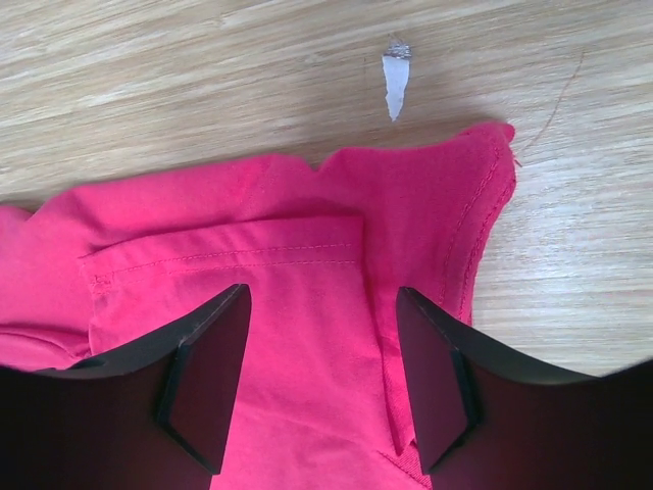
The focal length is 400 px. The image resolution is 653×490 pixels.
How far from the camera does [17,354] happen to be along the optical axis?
0.849 feet

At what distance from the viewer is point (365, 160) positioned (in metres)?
0.144

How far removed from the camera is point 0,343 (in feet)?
0.857

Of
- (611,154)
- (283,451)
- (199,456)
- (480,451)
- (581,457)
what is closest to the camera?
(581,457)

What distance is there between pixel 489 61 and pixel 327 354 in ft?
0.455

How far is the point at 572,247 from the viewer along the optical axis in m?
0.162

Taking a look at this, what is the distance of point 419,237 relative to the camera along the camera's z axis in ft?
0.472

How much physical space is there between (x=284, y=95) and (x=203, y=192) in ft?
0.190

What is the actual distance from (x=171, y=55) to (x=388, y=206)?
0.117 metres

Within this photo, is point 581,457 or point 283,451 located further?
point 283,451

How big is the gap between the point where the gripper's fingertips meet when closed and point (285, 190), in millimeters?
45

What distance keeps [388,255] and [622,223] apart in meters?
0.092

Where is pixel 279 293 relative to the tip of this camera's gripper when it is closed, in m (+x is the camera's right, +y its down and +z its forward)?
(-0.019, 0.004, 0.031)

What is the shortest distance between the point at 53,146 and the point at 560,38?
236 mm

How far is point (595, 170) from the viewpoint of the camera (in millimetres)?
150

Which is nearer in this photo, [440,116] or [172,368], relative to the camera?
[172,368]

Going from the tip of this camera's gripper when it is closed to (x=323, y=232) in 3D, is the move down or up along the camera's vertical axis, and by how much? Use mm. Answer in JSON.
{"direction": "up", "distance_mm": 23}

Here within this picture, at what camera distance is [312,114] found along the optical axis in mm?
168

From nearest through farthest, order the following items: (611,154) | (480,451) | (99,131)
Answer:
(480,451)
(611,154)
(99,131)

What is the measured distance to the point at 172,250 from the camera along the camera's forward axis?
0.632 feet

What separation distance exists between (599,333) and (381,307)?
95mm

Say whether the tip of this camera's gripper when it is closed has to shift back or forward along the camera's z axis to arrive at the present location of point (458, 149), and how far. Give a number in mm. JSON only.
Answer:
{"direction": "back", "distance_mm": 20}

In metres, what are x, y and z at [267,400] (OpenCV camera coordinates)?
(-0.033, 0.084, 0.215)

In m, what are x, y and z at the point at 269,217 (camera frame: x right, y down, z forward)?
(-0.025, -0.011, 0.173)

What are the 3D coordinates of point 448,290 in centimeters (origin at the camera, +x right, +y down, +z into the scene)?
(4.5, 1.7, 14.8)

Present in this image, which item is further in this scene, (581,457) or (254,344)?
(254,344)

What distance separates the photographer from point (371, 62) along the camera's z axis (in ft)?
0.510
